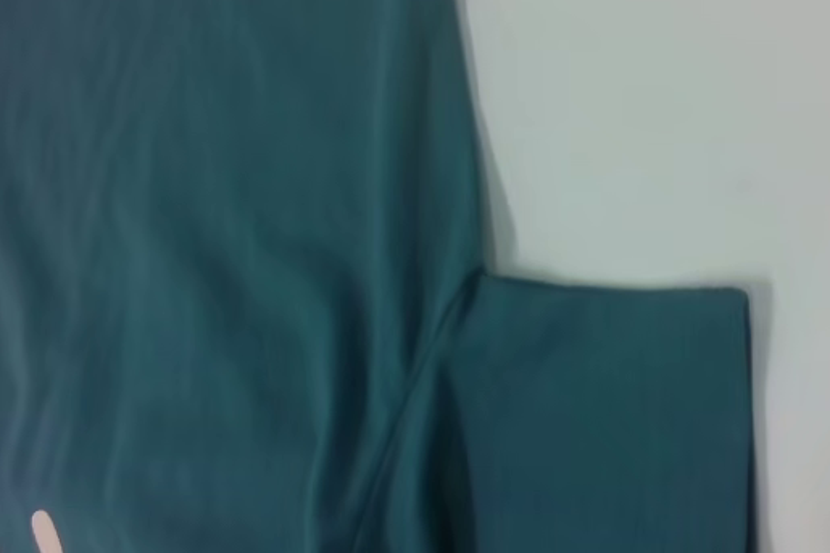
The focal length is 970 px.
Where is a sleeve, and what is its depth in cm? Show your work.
Location: (613, 460)
Endpoints: (384, 472), (750, 472)
Size in the image = 750 − 384 = 366 px
Real size ≈ 10.3 cm
Depth = focal length × real size / size in the image = 970 × 10.3 / 366 = 27.3 cm
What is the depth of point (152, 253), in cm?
36.2
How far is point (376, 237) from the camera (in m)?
0.31
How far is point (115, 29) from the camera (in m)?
0.41
